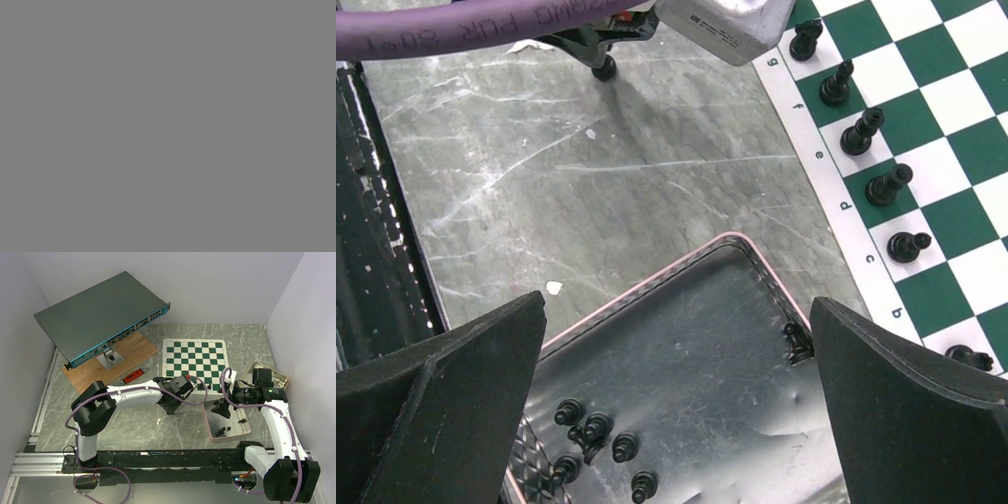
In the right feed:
Along the direction of approach, how far does the pink-rimmed metal tray located at 659,289 lie ahead of the tips? A rough figure will do.
=> 3 inches
Operator check: the pink-rimmed metal tray located at 659,289 left or right of TCP?
=> Left
